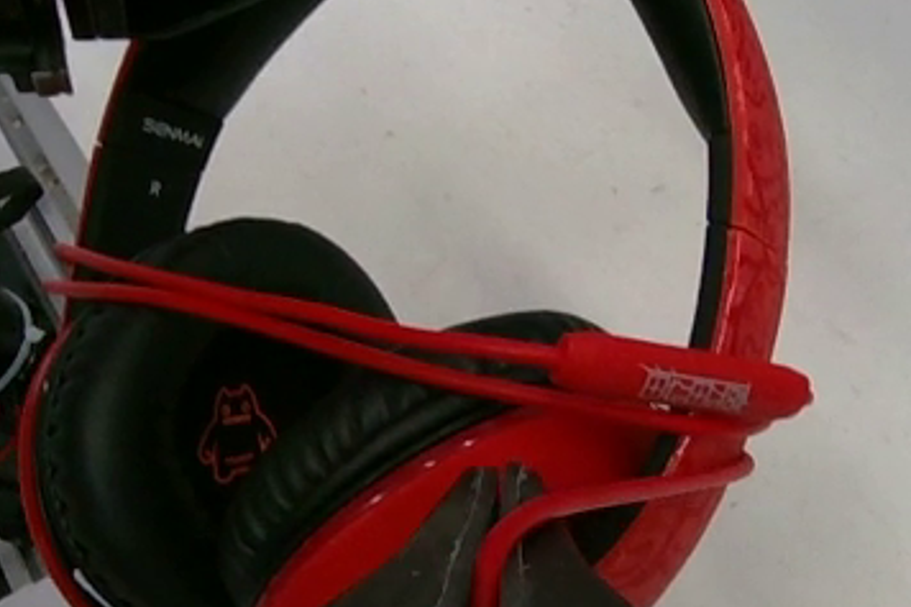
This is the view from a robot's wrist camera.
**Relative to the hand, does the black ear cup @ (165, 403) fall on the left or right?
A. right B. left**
B

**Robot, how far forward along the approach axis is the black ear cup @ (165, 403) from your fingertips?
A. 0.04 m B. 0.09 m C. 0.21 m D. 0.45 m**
A

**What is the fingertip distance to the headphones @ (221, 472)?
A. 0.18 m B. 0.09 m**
B

